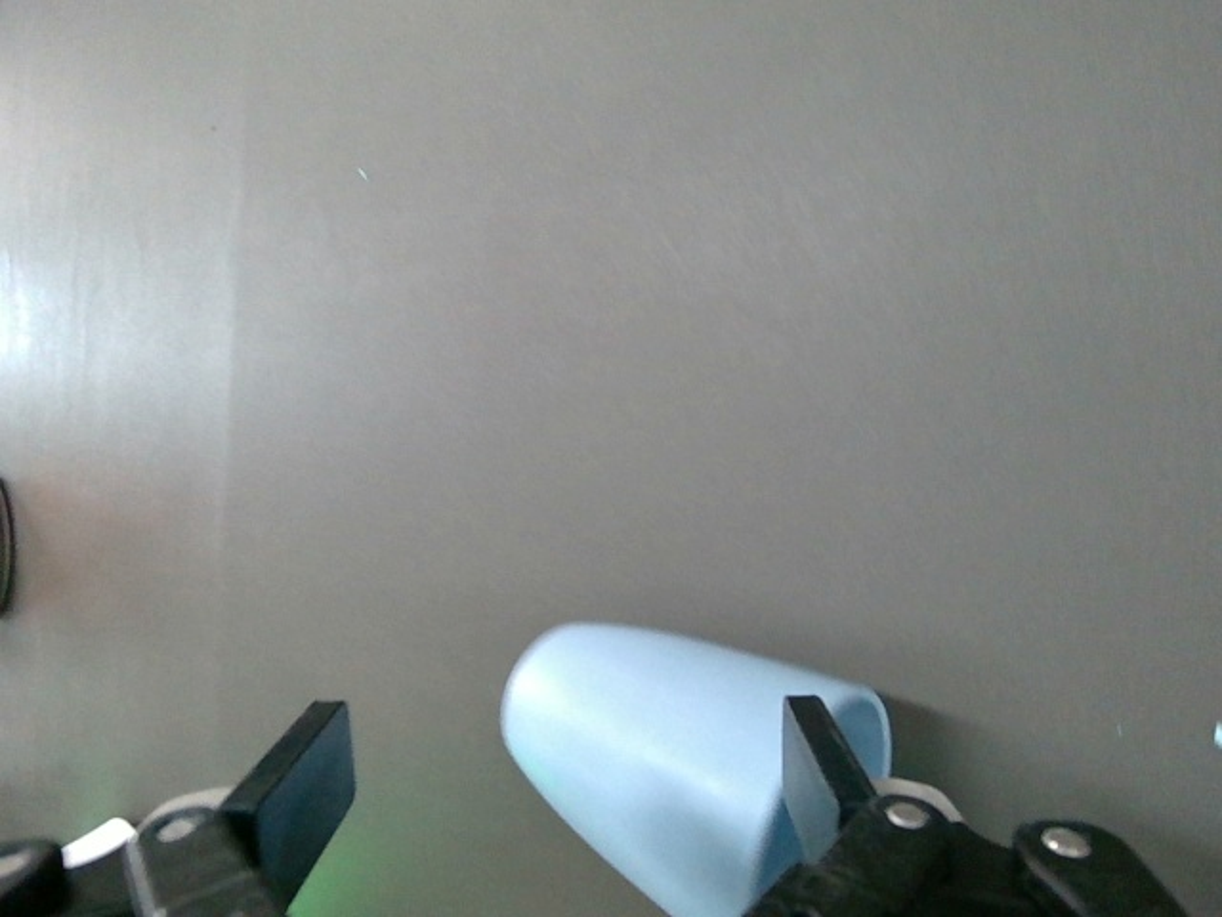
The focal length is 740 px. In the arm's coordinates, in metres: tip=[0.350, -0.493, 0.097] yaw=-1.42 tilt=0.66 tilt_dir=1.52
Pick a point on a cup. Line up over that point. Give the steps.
Cup: at (650, 765)
Spot straight below the gripper: (666, 705)
Offset right in the picture ~ 0.001 m
Offset up in the picture ~ -0.012 m
Picture right, in the arm's axes = (cos(yaw), sin(yaw)) = (cos(-1.42), sin(-1.42)) = (0.150, -0.989)
Picture up, in the arm's axes = (-sin(yaw), cos(yaw)) = (0.989, 0.150)
Move = offset right * picture right + offset up * picture up = 0.001 * (0.150, -0.989) + (-0.012) * (0.989, 0.150) = (-0.012, -0.003) m
New position = tip + move = (0.350, -0.493) + (-0.012, -0.003) = (0.338, -0.496) m
Distance to move = sqrt((-0.012)**2 + (-0.003)**2) = 0.012 m
Lined up before moving (within 0.02 m)? 0.012 < 0.02, so yes
